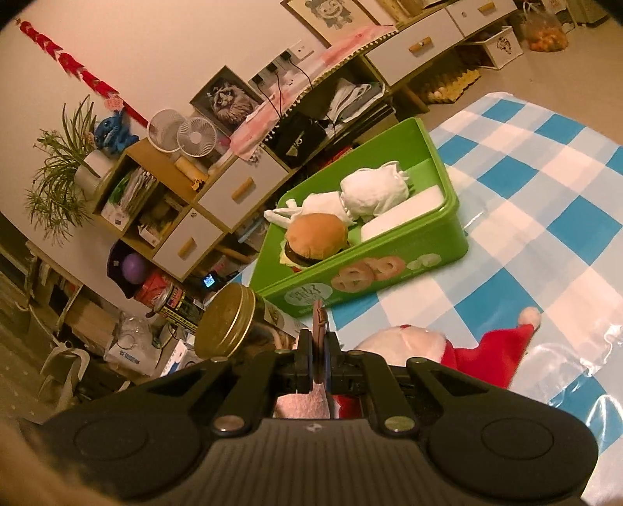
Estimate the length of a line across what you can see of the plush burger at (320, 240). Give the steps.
Actual size ≈ 6.9 cm
Endpoints: (285, 240), (347, 240)
Size in the image = 347 − 285 = 62 px
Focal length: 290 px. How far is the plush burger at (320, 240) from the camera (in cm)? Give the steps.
Depth = focal length × actual size ÷ size in the image = 290 × 6.9 ÷ 62 = 32.3 cm
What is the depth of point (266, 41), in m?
0.998
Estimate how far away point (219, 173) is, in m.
1.090
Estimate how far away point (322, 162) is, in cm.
114.9
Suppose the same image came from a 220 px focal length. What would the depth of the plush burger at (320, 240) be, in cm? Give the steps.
Depth = focal length × actual size ÷ size in the image = 220 × 6.9 ÷ 62 = 24.5 cm
